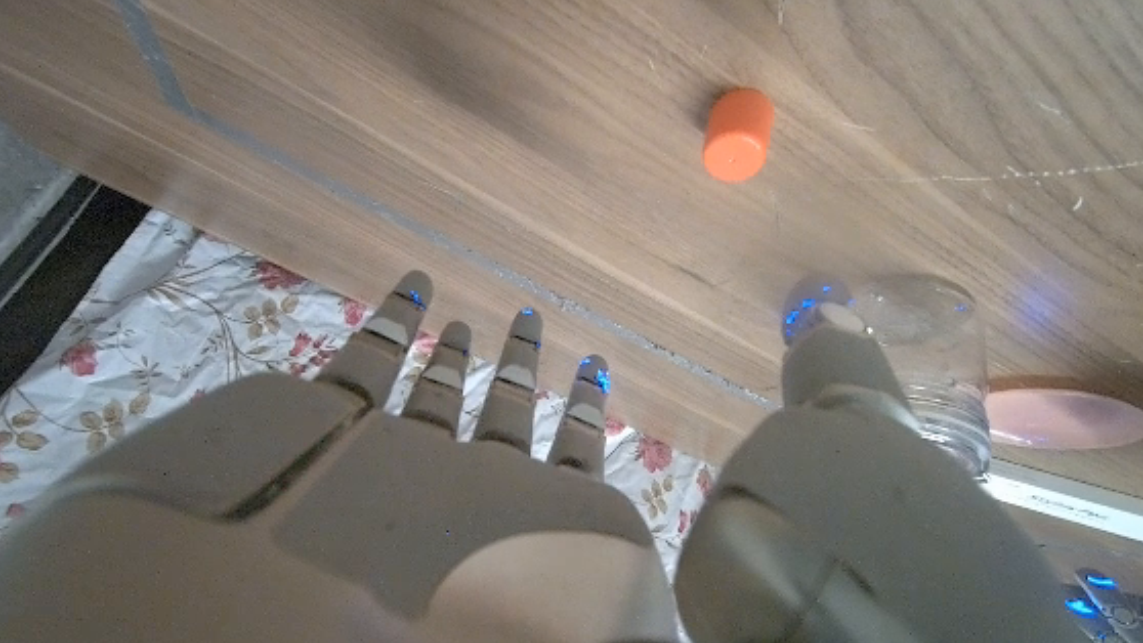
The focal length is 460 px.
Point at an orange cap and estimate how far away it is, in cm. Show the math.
Pixel: (738, 136)
Edge pixels: (706, 130), (769, 140)
Size in pixels = sqrt((769 - 706)^2 + (140 - 130)^2) = 64 px
True size ≈ 2.5 cm
Depth = focal length * true size / size in pixels = 460 * 2.5 / 64 = 18.0 cm
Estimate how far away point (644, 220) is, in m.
0.285
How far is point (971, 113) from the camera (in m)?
0.175
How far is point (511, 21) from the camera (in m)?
0.200
